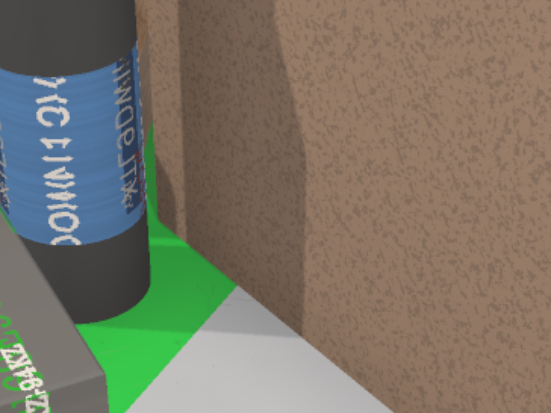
Question: Checking: how far is the spot at pixel [5, 209] from my camera right now?
Answer: 56.1cm

Question: In this picture, how far from the camera is the spot at pixel [479, 391]?
Answer: 48.0cm

Question: Camera distance of the spot at pixel [545, 389]?
Answer: 45.0cm

